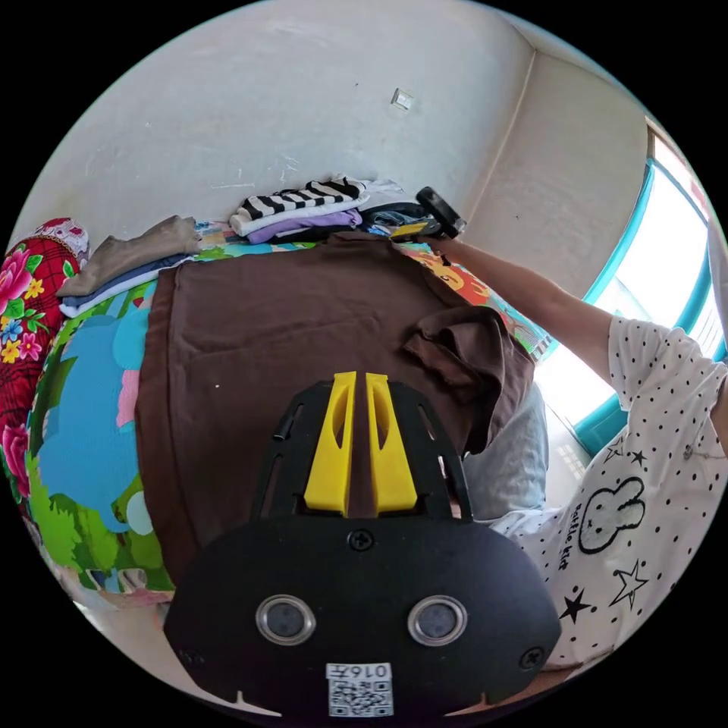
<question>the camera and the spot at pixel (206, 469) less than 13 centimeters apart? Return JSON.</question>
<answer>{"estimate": false}</answer>
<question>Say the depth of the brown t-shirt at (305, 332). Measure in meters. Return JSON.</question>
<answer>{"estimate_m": 0.354}</answer>
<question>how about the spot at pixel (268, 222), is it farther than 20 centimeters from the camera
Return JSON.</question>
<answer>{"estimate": true}</answer>
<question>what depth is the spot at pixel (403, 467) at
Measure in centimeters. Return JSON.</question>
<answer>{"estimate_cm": 7.1}</answer>
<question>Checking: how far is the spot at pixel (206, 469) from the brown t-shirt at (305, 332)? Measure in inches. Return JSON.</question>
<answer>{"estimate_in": 10.1}</answer>
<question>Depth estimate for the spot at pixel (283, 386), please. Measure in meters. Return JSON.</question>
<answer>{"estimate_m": 0.281}</answer>
